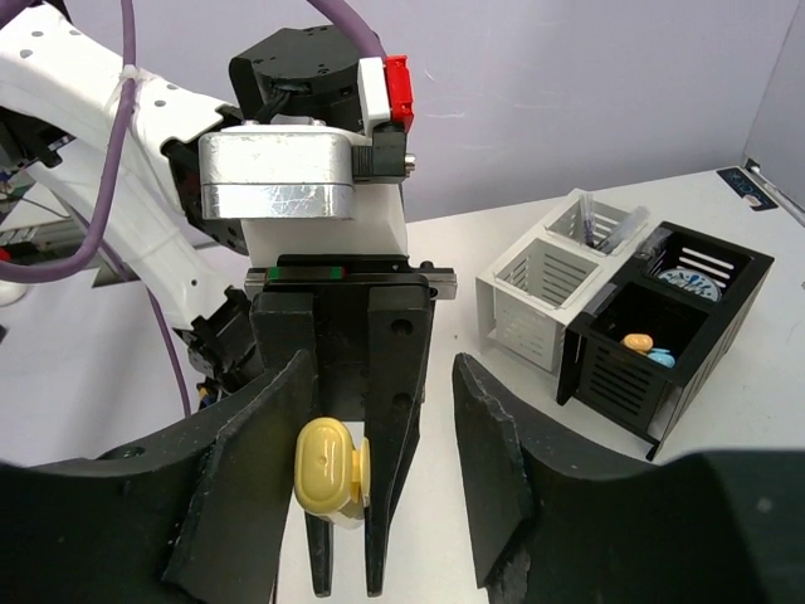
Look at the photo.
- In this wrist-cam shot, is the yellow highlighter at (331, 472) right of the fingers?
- nope
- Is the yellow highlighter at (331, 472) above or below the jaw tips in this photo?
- below
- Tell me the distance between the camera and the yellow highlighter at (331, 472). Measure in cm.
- roughly 11.7 centimetres
